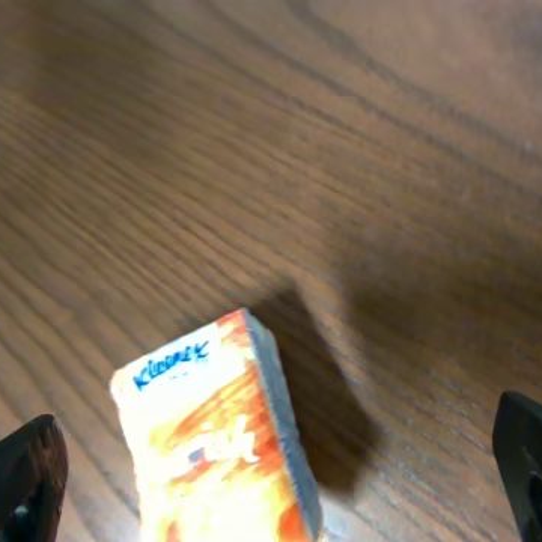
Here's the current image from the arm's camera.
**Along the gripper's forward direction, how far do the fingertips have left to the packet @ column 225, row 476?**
3 centimeters

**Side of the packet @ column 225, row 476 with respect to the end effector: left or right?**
left

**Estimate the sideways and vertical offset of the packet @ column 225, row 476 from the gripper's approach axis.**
left 1 centimeter / down 4 centimeters

